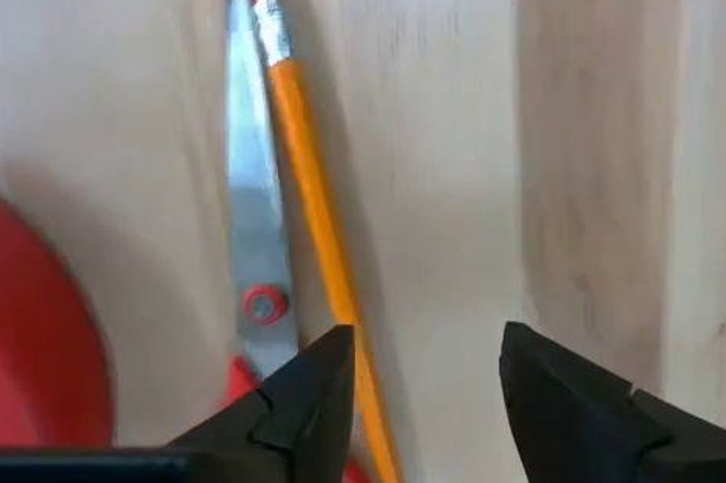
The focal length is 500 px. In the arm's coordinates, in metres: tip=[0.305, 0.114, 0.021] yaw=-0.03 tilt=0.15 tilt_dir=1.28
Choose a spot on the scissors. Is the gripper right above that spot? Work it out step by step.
Scissors: at (258, 238)
Where the gripper would land: (423, 309)
Error right in the picture ≈ -0.044 m
Error up in the picture ≈ 0.022 m
Picture right, in the arm's axes = (cos(yaw), sin(yaw)) = (cos(-0.03), sin(-0.03)) = (1.000, -0.030)
Picture up, in the arm's axes = (-sin(yaw), cos(yaw)) = (0.030, 1.000)
Move = error right * picture right + error up * picture up = -0.044 * (1.000, -0.030) + 0.022 * (0.030, 1.000) = (-0.043, 0.023) m
Goal = tip + move = (0.305, 0.114) + (-0.043, 0.023) = (0.262, 0.137) m
Length of the move = sqrt((-0.043)^2 + 0.023^2) = 0.049 m
Lined up (within 0.02 m)? 0.049 >= 0.02, so no
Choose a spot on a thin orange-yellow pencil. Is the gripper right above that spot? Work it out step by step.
Thin orange-yellow pencil: at (283, 65)
Where the gripper would land: (423, 309)
Error right in the picture ≈ -0.035 m
Error up in the picture ≈ 0.064 m
Picture right, in the arm's axes = (cos(yaw), sin(yaw)) = (cos(-0.03), sin(-0.03)) = (1.000, -0.030)
Picture up, in the arm's axes = (-sin(yaw), cos(yaw)) = (0.030, 1.000)
Move = error right * picture right + error up * picture up = -0.035 * (1.000, -0.030) + 0.064 * (0.030, 1.000) = (-0.033, 0.065) m
Goal = tip + move = (0.305, 0.114) + (-0.033, 0.065) = (0.272, 0.179) m
Length of the move = sqrt((-0.033)^2 + 0.065^2) = 0.073 m
Lined up (within 0.02 m)? 0.073 >= 0.02, so no
